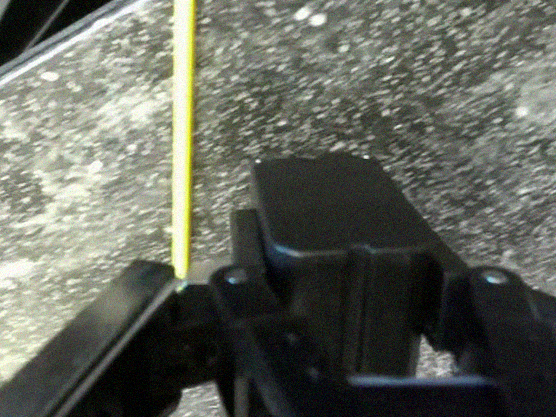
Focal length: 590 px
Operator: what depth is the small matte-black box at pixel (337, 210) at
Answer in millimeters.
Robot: 150 millimetres.
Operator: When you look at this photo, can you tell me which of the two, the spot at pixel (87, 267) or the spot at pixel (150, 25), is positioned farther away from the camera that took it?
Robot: The spot at pixel (87, 267).
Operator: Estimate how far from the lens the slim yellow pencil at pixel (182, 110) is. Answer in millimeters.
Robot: 261 millimetres.
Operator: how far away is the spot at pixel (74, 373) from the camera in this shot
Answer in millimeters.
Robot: 94 millimetres.
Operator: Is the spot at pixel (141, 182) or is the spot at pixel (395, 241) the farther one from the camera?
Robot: The spot at pixel (141, 182).
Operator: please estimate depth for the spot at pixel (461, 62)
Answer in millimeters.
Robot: 273 millimetres.
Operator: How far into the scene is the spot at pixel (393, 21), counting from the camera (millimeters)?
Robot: 259 millimetres.
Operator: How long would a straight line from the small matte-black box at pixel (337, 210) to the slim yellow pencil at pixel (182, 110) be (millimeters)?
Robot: 133 millimetres.
